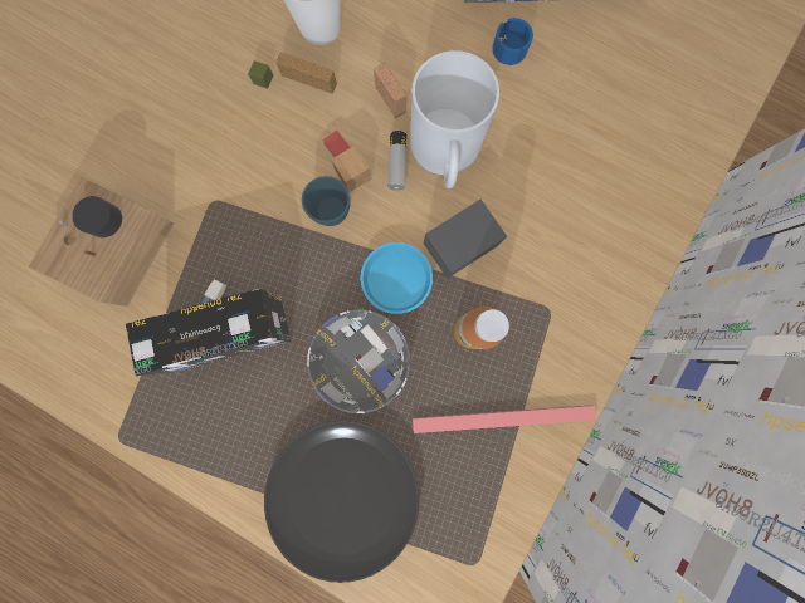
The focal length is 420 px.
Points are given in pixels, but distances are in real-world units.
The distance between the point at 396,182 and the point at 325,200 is 9.4 centimeters.
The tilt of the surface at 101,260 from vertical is 89°.
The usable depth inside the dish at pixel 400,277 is 1.1 centimeters.
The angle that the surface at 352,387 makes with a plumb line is 90°.
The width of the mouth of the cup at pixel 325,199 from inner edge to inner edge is 5.1 centimeters.
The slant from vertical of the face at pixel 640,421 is 0°.
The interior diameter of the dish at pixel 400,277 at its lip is 8.1 centimeters.
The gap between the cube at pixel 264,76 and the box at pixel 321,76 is 1.1 centimeters.
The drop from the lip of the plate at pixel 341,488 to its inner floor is 1.3 centimeters.
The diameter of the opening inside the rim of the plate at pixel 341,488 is 17.2 centimeters.
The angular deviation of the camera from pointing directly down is 6°.
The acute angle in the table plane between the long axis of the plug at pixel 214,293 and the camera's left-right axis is 62°.
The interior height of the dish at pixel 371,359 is 2.9 centimeters.
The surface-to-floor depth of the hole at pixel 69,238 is 0.6 centimeters.
